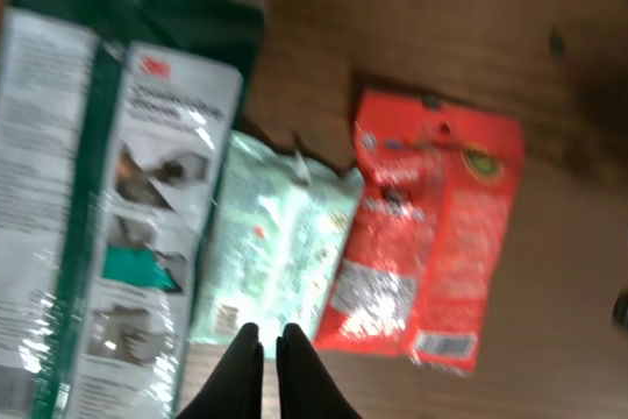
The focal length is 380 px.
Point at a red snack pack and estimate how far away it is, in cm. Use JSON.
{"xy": [441, 155], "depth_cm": 21.4}
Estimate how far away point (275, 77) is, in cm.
22.7
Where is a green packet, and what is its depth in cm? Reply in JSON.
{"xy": [122, 71], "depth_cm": 20.4}
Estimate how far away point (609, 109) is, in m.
0.252
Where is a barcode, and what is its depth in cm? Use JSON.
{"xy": [1, 389], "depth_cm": 22.2}
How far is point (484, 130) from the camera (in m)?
0.230
